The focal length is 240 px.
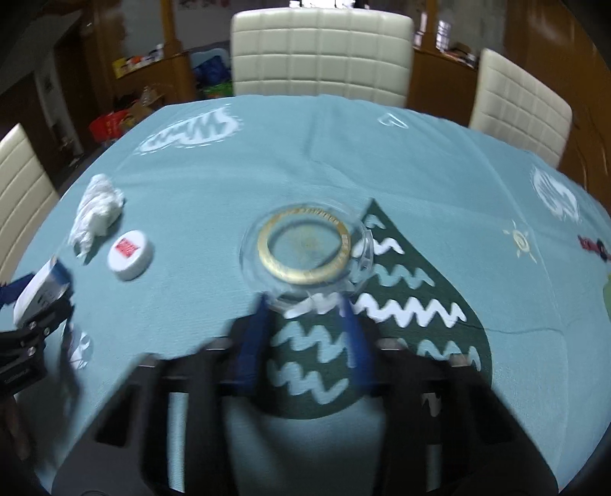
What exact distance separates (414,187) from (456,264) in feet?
0.275

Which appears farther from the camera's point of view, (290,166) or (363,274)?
(290,166)

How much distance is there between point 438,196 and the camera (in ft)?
0.617

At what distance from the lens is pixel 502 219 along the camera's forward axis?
0.570 ft

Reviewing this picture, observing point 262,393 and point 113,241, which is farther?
point 113,241

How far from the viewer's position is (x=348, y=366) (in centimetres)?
10.7

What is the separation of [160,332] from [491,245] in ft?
0.826

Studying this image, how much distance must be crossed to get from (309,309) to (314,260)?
1.30 inches

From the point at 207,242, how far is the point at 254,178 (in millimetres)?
76

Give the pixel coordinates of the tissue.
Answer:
[97, 206]

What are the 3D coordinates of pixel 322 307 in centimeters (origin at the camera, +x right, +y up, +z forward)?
(0.9, -3.4, 12.7)

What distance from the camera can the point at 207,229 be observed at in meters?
0.163

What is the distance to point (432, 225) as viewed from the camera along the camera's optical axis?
0.545 ft

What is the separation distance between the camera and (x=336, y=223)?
16.5cm

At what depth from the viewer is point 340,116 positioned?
29.1 centimetres

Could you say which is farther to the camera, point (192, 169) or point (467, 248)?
point (192, 169)

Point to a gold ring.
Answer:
(306, 248)

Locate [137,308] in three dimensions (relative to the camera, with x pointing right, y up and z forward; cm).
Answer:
(-11.0, -4.2, 12.2)

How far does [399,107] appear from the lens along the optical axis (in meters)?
0.415
